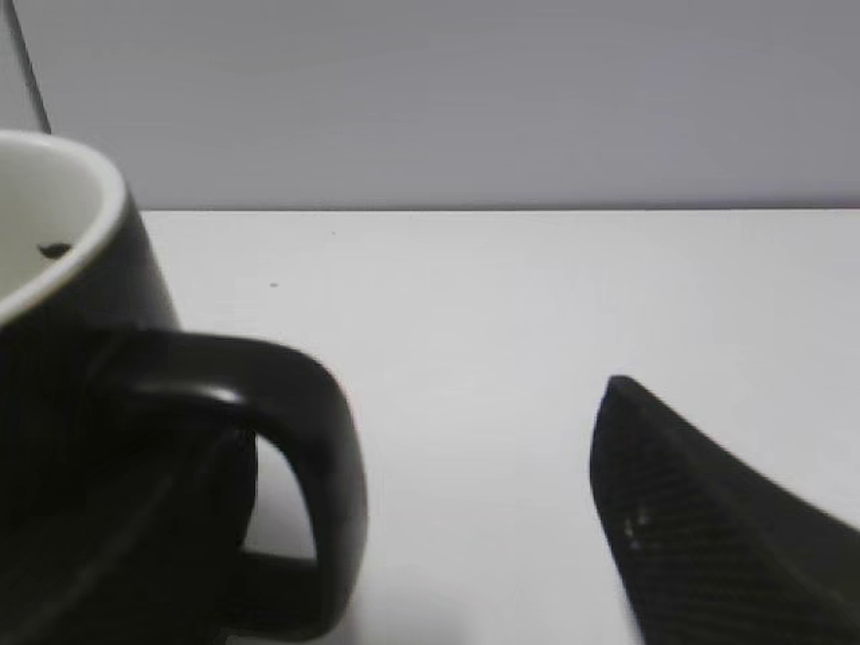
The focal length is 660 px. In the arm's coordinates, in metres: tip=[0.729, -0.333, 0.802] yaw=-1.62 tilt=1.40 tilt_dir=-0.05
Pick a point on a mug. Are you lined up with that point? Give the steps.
Mug: pixel (81, 402)
Where the gripper would land if lowered vertically: (430, 549)
Error right in the image ≈ -0.041 m
Error up in the image ≈ -0.027 m, ignoring height (the point only appears above the landing spot because of the viewpoint)
Image right, in the arm's axes = (cos(yaw), sin(yaw)) = (cos(-1.62), sin(-1.62)) = (-0.049, -0.999)
Image up, in the arm's axes = (-sin(yaw), cos(yaw)) = (0.999, -0.049)
Move = error right × image right + error up × image up = -0.041 × (-0.049, -0.999) + (-0.027) × (0.999, -0.049) = (-0.025, 0.042) m
Goal = tip + move = (0.729, -0.333) + (-0.025, 0.042) = (0.704, -0.291) m
Distance to move = √((-0.025)² + 0.042²) = 0.049 m
Lined up (within 0.02 m)? 0.049 ≥ 0.02, so no
